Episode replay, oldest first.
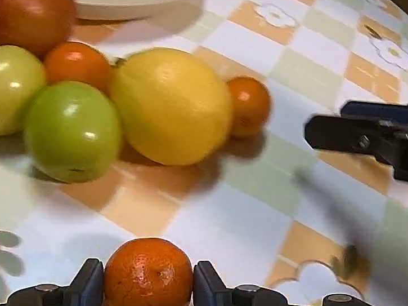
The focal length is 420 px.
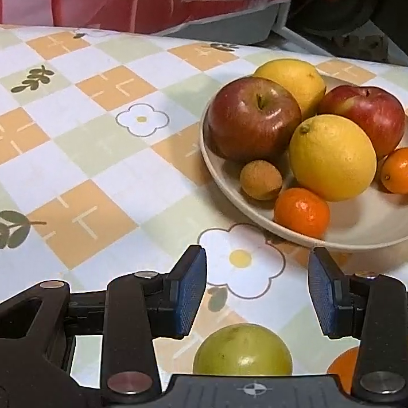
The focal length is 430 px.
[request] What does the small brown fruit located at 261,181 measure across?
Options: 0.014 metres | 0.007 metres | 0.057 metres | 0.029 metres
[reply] 0.029 metres
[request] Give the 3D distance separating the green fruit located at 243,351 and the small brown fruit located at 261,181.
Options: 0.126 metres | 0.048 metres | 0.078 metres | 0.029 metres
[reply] 0.126 metres
